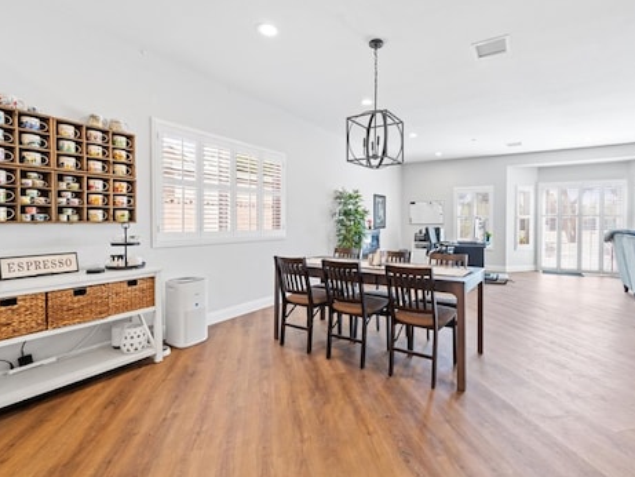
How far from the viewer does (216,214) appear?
4.13 metres

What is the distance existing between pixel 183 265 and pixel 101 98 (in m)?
1.73

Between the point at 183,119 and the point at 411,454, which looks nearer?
the point at 411,454

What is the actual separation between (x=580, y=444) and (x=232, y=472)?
1.89m

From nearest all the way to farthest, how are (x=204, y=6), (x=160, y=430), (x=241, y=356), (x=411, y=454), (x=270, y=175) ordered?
(x=411, y=454), (x=160, y=430), (x=204, y=6), (x=241, y=356), (x=270, y=175)

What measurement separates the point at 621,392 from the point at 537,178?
6900 millimetres

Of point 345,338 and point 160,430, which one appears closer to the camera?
point 160,430

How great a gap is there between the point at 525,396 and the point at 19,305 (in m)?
3.43

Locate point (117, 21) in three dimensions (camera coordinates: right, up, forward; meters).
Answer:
(-1.63, 1.80, 2.90)

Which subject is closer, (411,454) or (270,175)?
(411,454)

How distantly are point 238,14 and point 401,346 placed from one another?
129 inches

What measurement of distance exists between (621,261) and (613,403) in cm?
411

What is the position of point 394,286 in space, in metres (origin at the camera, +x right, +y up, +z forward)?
(0.64, -0.38, 2.73)

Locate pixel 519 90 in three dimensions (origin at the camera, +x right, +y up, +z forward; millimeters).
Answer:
(2469, 1798, 3834)

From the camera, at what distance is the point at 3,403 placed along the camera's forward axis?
2.35m

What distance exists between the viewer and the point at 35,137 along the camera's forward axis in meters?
2.68

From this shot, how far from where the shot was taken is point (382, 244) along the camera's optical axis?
27.1 ft

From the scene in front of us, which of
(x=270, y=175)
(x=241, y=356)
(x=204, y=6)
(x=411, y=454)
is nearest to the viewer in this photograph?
(x=411, y=454)

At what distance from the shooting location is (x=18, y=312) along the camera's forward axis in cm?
235

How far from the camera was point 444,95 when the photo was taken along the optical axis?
4.13m

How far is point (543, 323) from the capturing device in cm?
393

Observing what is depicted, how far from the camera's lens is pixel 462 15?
2482mm

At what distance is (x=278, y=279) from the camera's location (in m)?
3.54
